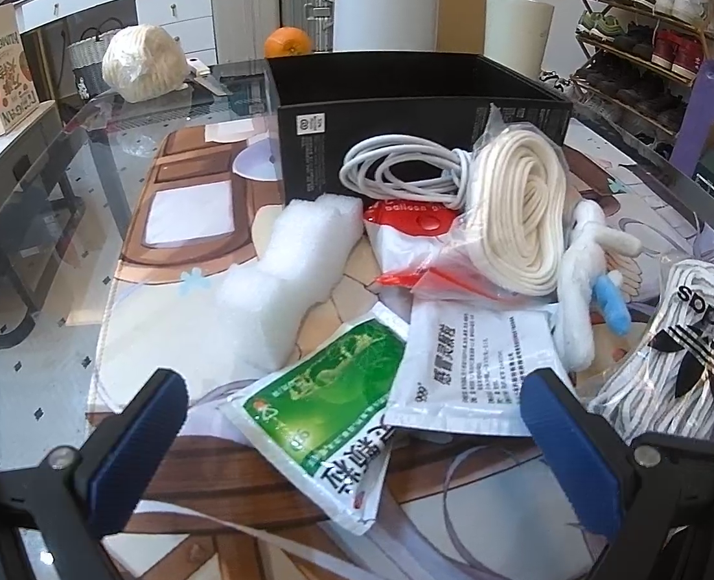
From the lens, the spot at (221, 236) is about 21.7 centimeters away.
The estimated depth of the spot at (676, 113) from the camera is 105.3 centimeters.
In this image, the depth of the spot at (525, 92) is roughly 23.6 centimeters.
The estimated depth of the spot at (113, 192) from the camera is 25.8 centimeters.
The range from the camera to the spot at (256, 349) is 14.4 centimeters.
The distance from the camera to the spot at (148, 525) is 10.6 centimeters.
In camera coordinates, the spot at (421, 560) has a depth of 10.5 centimeters.
